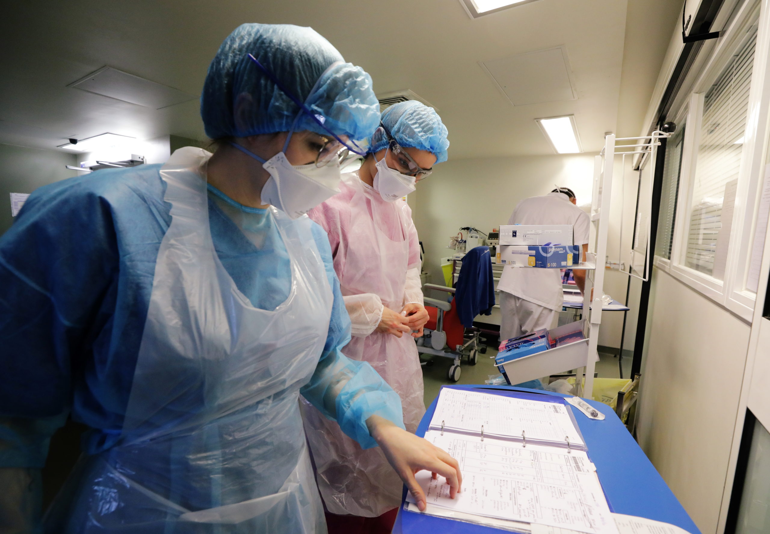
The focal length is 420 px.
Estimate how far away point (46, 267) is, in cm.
54.4
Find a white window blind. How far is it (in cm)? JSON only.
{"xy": [719, 163], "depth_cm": 130.4}
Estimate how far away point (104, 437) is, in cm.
60.0
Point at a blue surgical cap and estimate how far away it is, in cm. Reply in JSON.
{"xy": [296, 75], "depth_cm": 64.7}
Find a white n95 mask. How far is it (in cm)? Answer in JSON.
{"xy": [298, 185], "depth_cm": 69.9}
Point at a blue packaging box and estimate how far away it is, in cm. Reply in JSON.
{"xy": [539, 256], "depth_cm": 142.0}
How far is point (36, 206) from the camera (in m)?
0.550
